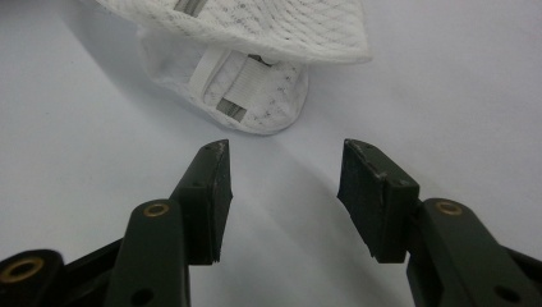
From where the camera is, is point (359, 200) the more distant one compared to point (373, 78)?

No.

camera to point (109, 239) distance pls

~12.7 centimeters.

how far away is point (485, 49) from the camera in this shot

~14.6 centimeters.

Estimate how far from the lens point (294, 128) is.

~14.0 centimeters.

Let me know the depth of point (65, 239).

~13.0 centimeters.

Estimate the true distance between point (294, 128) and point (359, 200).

~6.1 centimeters.

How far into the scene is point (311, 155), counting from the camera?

~13.3 centimeters.

